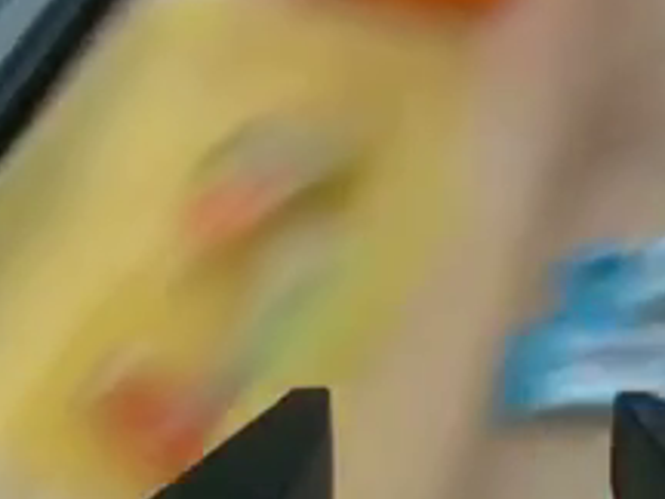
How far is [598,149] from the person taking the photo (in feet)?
1.229

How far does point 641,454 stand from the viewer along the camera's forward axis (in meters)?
0.093

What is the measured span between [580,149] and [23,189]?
20.3cm

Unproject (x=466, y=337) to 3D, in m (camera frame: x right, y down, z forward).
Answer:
(0.046, 0.030, 0.340)

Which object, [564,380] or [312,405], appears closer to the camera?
[312,405]

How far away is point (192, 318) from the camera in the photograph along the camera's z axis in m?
0.363

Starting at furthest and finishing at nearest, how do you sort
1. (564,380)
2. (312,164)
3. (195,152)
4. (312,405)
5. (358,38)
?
(195,152) → (312,164) → (358,38) → (564,380) → (312,405)

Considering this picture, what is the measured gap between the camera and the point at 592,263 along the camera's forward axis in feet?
1.106

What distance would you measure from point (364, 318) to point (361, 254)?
0.028m

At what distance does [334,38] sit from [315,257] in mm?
78

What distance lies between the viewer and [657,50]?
0.396m

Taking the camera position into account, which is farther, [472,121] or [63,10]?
[63,10]

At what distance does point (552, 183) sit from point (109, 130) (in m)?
0.167

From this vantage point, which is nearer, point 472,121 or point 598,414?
point 598,414

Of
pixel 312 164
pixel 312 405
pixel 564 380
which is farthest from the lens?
pixel 312 164

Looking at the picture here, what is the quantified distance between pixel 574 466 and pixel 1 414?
7.86 inches

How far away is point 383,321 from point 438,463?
57 millimetres

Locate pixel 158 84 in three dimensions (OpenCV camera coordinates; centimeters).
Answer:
(-6.7, -6.4, 39.0)

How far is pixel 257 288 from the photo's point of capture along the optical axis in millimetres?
361

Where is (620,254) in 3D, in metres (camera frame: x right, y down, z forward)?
(0.098, 0.002, 0.335)

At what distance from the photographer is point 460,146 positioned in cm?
38.9

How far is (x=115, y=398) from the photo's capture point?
0.348 m

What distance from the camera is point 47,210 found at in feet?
1.185
